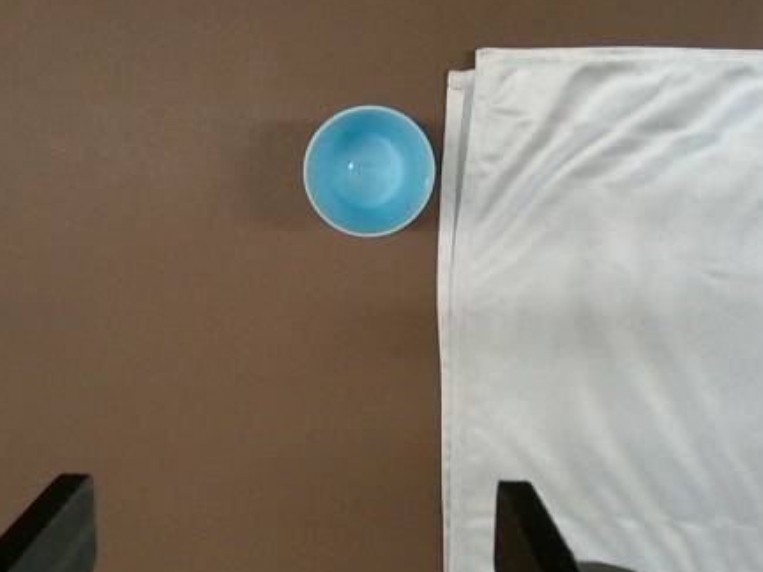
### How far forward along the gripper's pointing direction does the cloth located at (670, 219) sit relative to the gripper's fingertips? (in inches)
I'd say 12.7 inches.

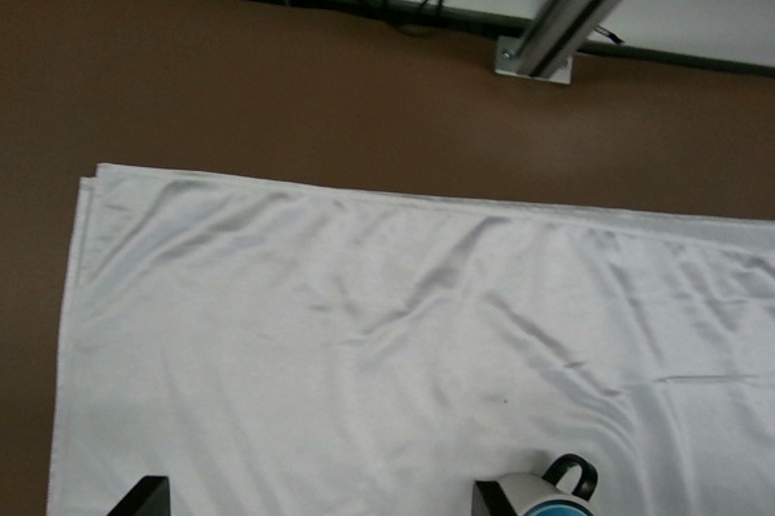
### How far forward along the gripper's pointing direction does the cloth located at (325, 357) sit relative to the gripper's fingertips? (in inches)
I'd say 13.7 inches.

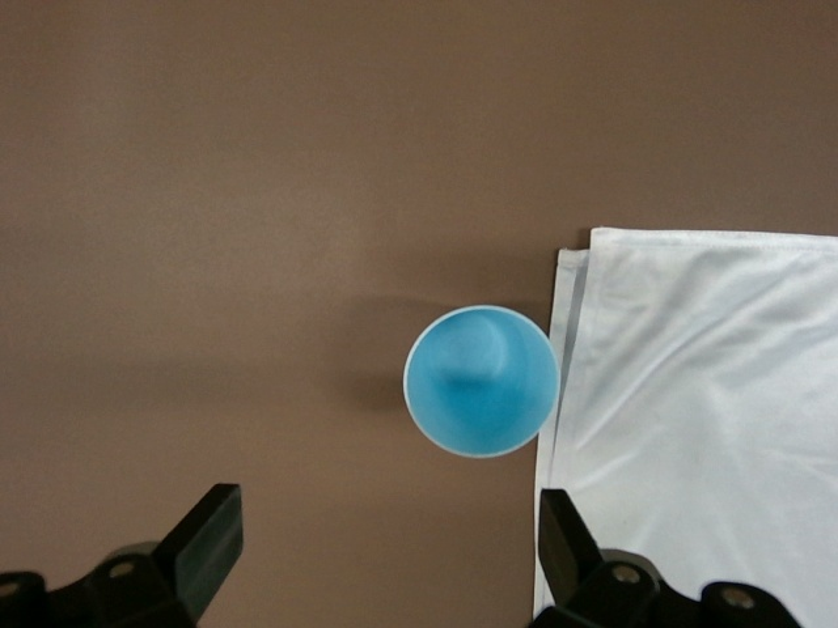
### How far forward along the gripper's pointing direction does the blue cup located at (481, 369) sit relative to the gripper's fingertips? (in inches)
I'd say 6.7 inches.

